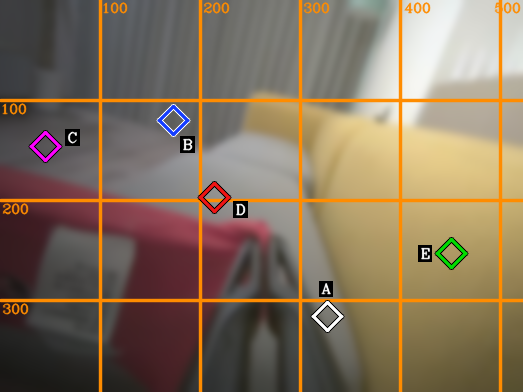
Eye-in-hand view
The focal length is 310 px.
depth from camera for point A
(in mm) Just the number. 492
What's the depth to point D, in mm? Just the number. 809
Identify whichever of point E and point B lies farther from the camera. point B
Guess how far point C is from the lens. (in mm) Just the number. 1975
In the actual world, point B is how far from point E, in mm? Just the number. 3420
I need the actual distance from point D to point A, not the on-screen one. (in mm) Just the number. 436
